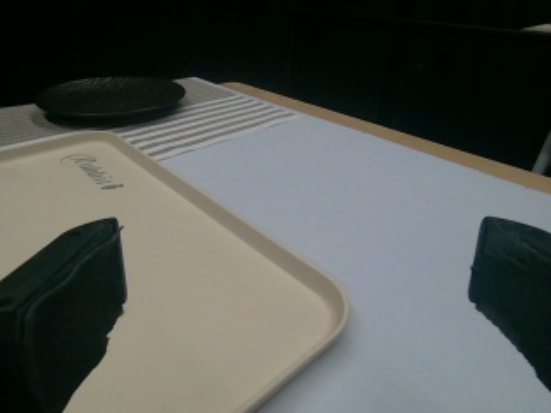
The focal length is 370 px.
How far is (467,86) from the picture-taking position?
121.6 centimetres

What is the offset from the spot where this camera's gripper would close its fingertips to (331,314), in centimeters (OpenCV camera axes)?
(2.8, 5.6, 11.1)

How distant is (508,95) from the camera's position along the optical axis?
47.87 inches

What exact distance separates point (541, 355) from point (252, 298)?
17.5 cm

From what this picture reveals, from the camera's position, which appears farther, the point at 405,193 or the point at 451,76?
the point at 451,76

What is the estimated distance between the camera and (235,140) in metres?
0.463

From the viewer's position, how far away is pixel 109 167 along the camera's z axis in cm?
37.6

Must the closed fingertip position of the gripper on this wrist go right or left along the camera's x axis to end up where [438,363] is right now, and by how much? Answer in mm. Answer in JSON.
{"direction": "right", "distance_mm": 84}

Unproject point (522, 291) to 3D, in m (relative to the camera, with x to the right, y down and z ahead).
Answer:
(0.051, 0.018, 0.079)

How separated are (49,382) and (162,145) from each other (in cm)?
40.2

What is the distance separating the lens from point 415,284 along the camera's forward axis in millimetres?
257

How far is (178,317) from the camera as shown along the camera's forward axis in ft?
0.720

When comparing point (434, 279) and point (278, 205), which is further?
point (278, 205)

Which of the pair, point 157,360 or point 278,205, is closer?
point 157,360

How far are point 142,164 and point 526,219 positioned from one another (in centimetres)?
36.4

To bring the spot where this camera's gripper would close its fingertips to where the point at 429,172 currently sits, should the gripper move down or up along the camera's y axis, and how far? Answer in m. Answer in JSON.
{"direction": "up", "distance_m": 0.045}

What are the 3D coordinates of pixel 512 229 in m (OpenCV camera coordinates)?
(0.052, 0.005, 0.083)

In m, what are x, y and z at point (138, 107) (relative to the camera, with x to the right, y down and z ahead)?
(-0.196, -0.142, 0.526)

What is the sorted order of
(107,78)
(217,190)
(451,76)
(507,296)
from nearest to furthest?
(507,296) < (217,190) < (107,78) < (451,76)

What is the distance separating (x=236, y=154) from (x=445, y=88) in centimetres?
104.4

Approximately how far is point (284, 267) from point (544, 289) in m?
0.189

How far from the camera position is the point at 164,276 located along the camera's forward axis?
247 mm

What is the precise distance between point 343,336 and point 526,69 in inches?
51.31

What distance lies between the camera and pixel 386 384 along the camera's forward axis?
0.194 metres

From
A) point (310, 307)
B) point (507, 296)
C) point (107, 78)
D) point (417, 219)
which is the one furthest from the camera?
point (107, 78)

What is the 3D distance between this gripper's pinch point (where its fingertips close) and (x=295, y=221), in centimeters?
20.5

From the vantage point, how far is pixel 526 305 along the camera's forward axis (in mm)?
78
